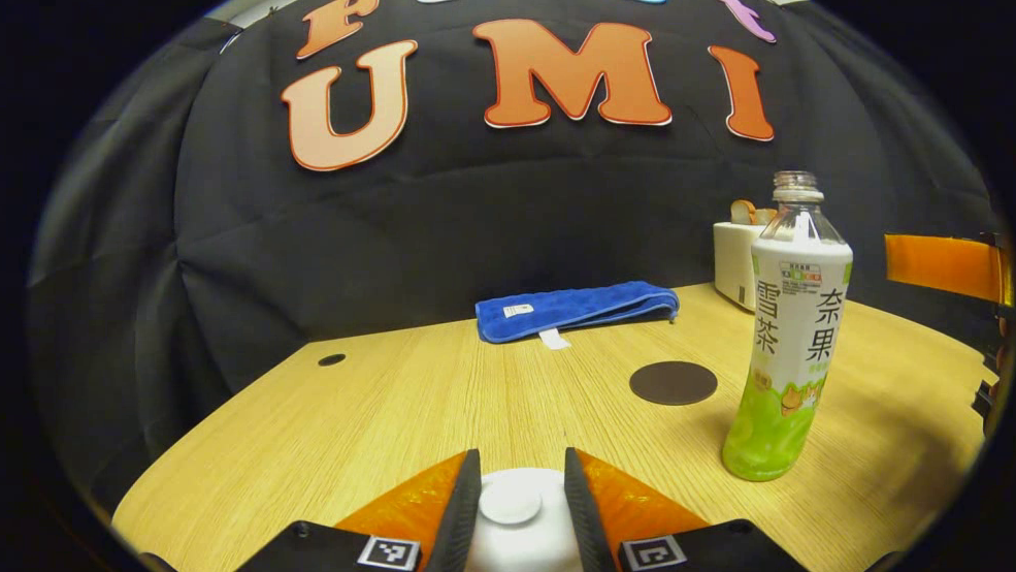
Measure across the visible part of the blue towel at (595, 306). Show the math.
True size ~ 34.7 cm
Endpoints: (477, 323), (675, 295)
Apparent size = sqrt((675 - 477)**2 + (323 - 295)**2) = 200 px
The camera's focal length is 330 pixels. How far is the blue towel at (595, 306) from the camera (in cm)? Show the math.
Depth = focal length * true size / apparent size = 330 * 34.7 / 200 = 57.3 cm
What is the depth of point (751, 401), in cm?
16.1
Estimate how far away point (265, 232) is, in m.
0.522
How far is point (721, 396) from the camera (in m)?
0.276
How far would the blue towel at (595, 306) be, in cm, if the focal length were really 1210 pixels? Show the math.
Depth = focal length * true size / apparent size = 1210 * 34.7 / 200 = 209.9 cm
